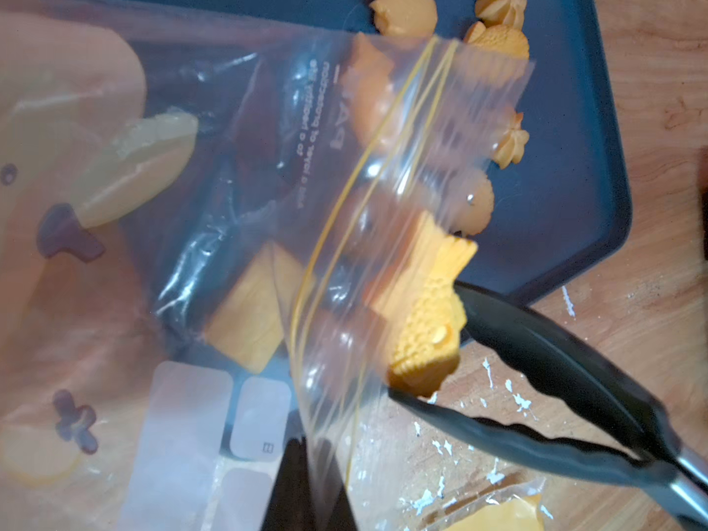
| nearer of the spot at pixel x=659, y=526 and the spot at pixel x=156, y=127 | the spot at pixel x=156, y=127 |
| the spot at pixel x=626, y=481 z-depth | 4.7 inches |
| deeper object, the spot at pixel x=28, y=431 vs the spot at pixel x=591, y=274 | the spot at pixel x=591, y=274 |
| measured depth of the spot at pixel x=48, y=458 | 4.9 inches |
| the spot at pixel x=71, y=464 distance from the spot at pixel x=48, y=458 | 0.4 inches |
